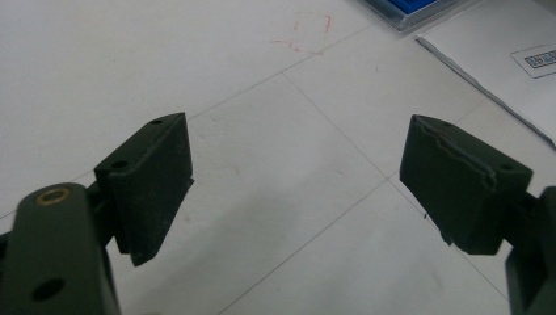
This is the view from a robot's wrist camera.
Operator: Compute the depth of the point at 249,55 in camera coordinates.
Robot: 7.4 inches.
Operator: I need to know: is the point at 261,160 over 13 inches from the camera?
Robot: No.
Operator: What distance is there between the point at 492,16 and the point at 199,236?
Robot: 10.2 inches.
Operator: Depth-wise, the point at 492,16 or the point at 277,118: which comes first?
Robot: The point at 277,118.
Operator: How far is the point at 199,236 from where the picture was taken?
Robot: 5.1 inches.
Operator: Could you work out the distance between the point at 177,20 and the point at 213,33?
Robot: 1.1 inches.
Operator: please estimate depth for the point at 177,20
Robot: 7.9 inches.
